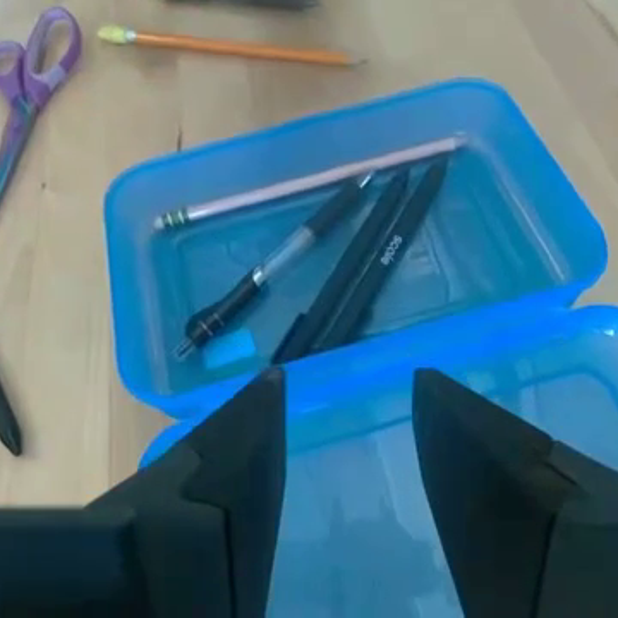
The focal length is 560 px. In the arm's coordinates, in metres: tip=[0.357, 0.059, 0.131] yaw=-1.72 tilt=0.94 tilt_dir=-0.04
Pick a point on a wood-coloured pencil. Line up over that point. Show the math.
Wood-coloured pencil: at (304, 184)
Where the gripper would land: (370, 540)
Gap right in the image ~ -0.024 m
Gap up in the image ~ 0.189 m
Image right, in the arm's axes = (cos(yaw), sin(yaw)) = (cos(-1.72), sin(-1.72)) = (-0.149, -0.989)
Image up, in the arm's axes = (-sin(yaw), cos(yaw)) = (0.989, -0.149)
Move = gap right * image right + gap up * image up = -0.024 * (-0.149, -0.989) + 0.189 * (0.989, -0.149) = (0.190, -0.004) m
Target = tip + move = (0.357, 0.059) + (0.190, -0.004) = (0.547, 0.055) m
Length of the move = sqrt(0.190**2 + (-0.004)**2) = 0.190 m
Lined up to begin with (within 0.02 m)? 0.190 >= 0.02, so no
